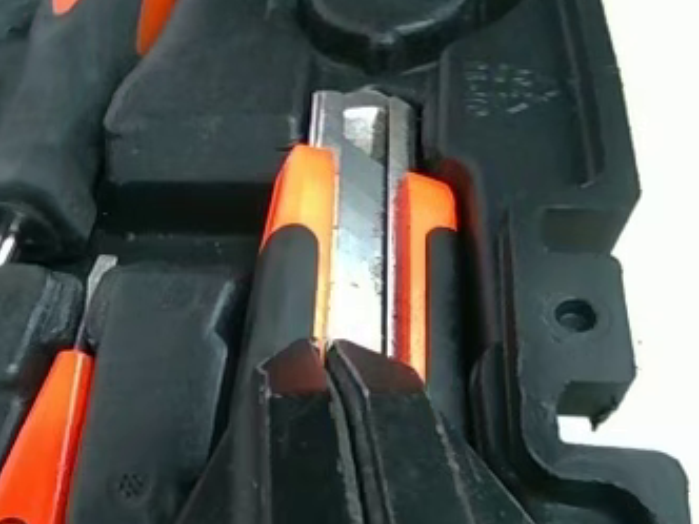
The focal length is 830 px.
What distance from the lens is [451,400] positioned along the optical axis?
11.1cm

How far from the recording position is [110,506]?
9.9 cm

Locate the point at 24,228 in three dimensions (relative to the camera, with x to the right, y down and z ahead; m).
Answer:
(-0.054, -0.006, 0.133)

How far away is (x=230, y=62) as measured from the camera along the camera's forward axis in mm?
150

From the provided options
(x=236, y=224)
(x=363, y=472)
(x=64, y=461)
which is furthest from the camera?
(x=236, y=224)

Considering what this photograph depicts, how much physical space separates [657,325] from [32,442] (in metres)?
0.096

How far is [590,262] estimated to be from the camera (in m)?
0.112

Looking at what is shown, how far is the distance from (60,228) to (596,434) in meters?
0.090

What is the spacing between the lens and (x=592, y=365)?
0.336ft

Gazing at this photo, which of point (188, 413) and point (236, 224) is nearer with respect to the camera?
point (188, 413)

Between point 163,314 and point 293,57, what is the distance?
0.058m

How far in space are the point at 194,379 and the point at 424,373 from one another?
3.1 cm

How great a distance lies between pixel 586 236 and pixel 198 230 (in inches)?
2.49

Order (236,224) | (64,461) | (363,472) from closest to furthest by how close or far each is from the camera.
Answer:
1. (363,472)
2. (64,461)
3. (236,224)

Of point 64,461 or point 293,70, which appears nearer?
point 64,461

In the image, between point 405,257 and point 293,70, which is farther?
point 293,70

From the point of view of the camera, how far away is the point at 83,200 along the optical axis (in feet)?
0.450

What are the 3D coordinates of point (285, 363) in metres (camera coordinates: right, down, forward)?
(-0.008, 0.012, 0.095)

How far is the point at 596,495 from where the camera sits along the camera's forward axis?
95mm

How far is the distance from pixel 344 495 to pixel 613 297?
56mm

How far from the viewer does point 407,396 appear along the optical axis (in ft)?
0.294

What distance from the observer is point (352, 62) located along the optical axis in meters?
0.158

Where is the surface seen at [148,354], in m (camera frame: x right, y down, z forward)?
(-0.028, 0.013, 0.113)
